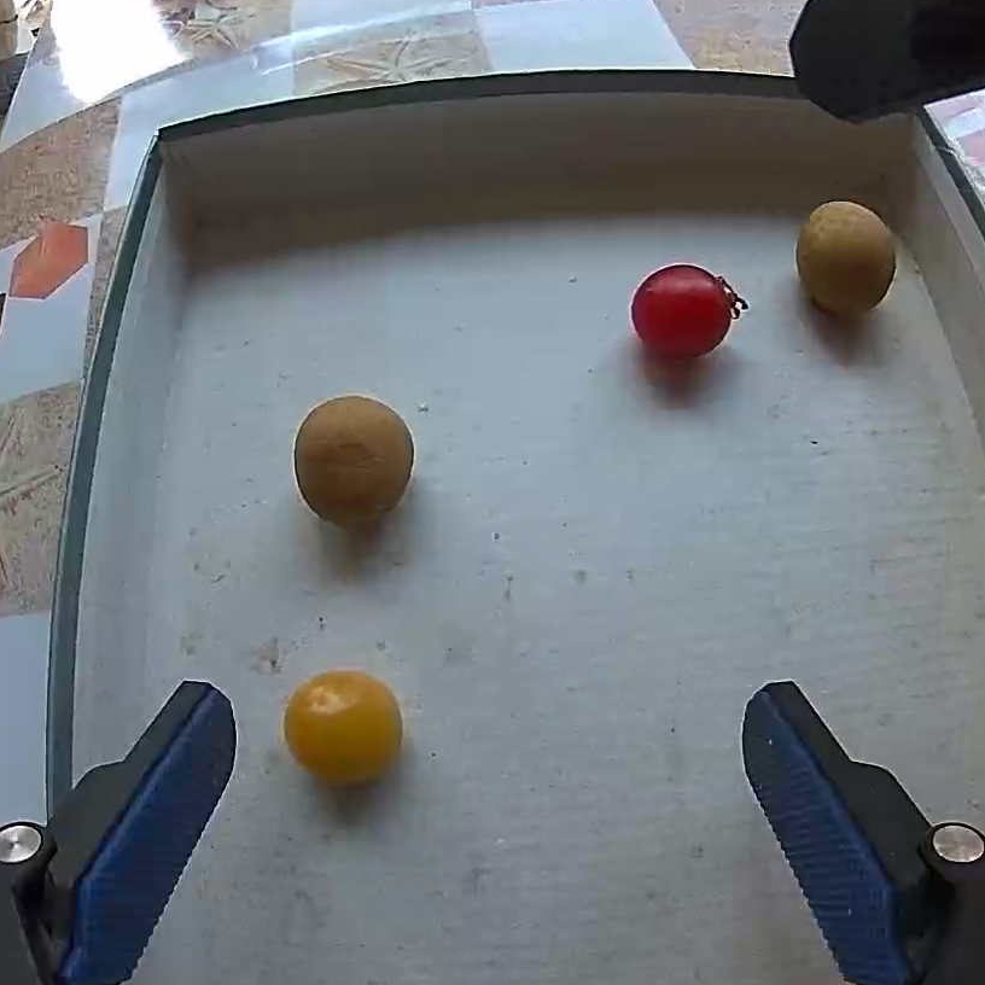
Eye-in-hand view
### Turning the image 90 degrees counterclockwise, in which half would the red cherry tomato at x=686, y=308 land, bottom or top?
Top

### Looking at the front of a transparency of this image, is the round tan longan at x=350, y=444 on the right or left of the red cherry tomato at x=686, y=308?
Left

